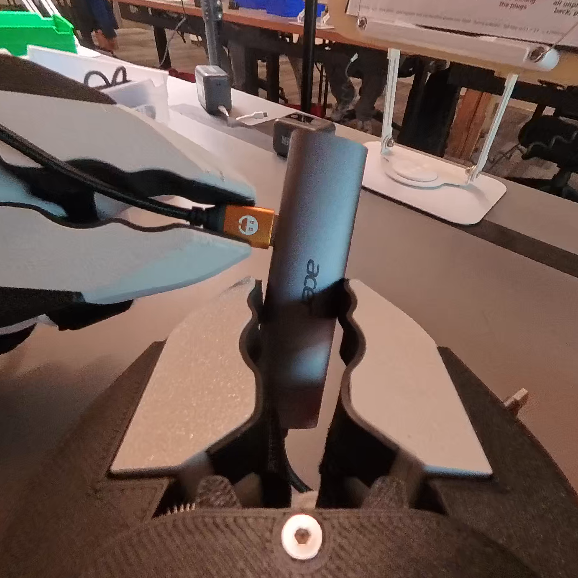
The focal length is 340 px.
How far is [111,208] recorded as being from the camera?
0.146 metres

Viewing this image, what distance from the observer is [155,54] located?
14.332 feet

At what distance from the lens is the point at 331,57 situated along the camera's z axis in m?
1.698

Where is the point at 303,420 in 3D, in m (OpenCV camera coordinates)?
(0.006, 0.052, 0.129)

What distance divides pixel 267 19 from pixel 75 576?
226.9 cm

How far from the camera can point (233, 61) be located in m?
2.480

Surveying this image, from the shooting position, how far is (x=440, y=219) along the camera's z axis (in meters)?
0.398

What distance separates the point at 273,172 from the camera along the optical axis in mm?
469

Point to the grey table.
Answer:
(552, 329)

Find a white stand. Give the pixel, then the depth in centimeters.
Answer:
[444, 194], 43.8 centimeters

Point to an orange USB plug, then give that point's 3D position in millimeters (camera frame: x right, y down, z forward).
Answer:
(250,225), at (-13, -23, 124)

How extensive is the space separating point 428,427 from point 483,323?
24.6 cm

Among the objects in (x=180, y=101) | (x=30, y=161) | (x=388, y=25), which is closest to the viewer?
(x=30, y=161)

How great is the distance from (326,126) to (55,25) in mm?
759

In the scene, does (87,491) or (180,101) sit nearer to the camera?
(87,491)

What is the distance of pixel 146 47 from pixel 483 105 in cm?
436.5

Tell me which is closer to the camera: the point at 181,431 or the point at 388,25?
the point at 181,431

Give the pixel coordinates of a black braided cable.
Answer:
(98,185)

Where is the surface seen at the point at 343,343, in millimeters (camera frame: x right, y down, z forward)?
(18, 18, 107)

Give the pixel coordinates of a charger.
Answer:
(211, 88)

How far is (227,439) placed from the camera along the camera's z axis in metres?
0.067

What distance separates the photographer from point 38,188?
13.3cm

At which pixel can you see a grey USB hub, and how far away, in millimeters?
[313,216], 121 millimeters
